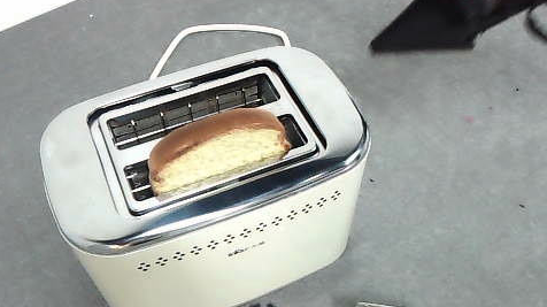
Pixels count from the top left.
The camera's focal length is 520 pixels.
Question: Quick one: depth of the toaster? I need it in m.
Answer: About 0.383 metres.

Question: camera to the bread distance pls
I need it in m.
Answer: About 0.374 metres.

Question: Estimate the physical length of the bread from the picture. I need it in m.
Answer: About 0.101 metres.

Question: Compared to 0.1 metres, is the toaster wider?
Answer: Yep.

Question: the bread, width
I need it in m.
Answer: About 0.044 metres.

